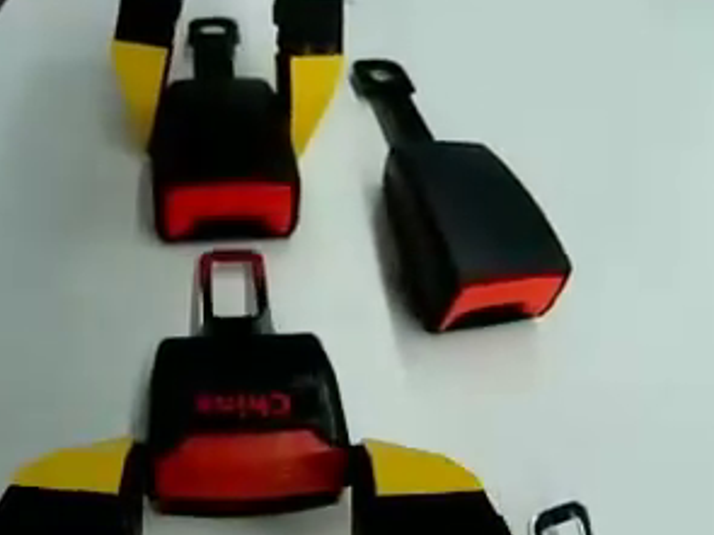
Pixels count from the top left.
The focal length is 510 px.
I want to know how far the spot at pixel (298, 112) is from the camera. 193 millimetres
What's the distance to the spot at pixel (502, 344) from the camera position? 179 millimetres
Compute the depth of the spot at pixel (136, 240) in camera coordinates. 173 millimetres
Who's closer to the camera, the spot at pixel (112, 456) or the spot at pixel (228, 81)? the spot at pixel (112, 456)
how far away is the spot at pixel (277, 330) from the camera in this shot 166 millimetres
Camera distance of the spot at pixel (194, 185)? 159 millimetres
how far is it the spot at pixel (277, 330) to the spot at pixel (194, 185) 55 millimetres
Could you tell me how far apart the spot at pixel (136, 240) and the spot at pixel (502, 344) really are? 137 millimetres
